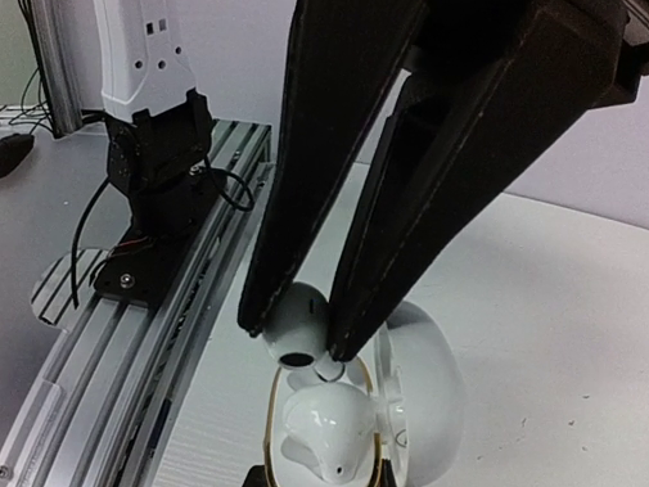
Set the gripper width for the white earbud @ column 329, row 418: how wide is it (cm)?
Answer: 1.6 cm
